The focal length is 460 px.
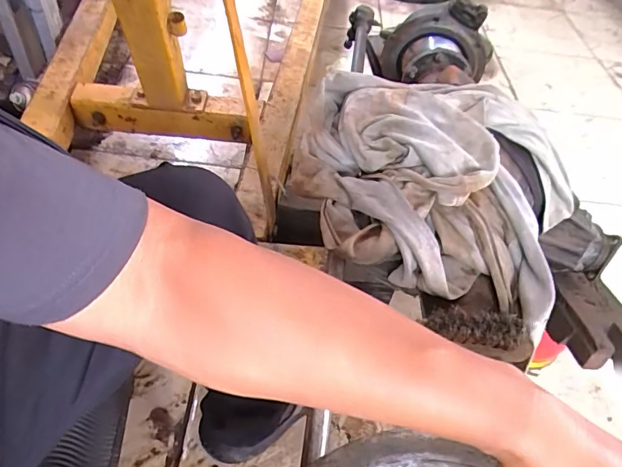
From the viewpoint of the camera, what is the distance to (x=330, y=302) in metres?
0.251

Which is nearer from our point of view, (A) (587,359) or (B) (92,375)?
(B) (92,375)

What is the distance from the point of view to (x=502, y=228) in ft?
1.701

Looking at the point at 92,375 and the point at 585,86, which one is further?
the point at 585,86

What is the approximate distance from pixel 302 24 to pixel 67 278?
1.097 metres

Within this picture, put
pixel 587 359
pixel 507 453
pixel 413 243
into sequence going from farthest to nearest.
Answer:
pixel 587 359 > pixel 413 243 > pixel 507 453

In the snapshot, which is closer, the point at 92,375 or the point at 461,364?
the point at 461,364

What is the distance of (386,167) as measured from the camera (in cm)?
51.5

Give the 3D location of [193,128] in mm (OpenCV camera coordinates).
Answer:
(-245, -217, 947)

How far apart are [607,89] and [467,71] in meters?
0.758

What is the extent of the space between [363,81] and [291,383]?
1.509ft

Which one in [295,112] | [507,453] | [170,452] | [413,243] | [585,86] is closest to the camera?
[507,453]

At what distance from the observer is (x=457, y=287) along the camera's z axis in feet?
1.602

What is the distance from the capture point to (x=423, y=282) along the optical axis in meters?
0.472

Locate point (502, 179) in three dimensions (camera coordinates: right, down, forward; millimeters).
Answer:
(216, -60, 516)

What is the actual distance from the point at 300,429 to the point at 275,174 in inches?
17.10

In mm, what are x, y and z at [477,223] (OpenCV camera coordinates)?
(177, -11, 486)

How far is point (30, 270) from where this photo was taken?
0.197 m

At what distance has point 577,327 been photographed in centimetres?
62.7

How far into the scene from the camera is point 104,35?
1070 millimetres

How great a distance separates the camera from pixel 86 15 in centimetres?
102.0

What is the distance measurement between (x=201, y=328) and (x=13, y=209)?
0.342ft

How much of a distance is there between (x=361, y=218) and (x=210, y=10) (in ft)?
3.703
